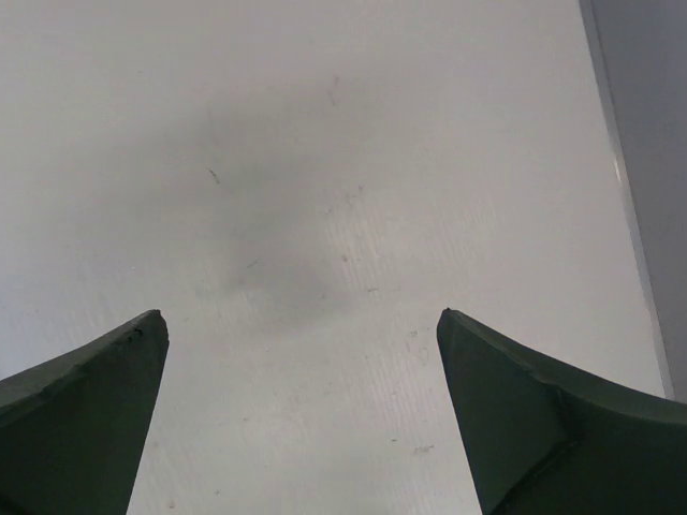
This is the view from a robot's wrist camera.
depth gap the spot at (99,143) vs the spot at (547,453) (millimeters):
225
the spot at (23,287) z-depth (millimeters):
311
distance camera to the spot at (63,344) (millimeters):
318
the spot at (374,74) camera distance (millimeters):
335
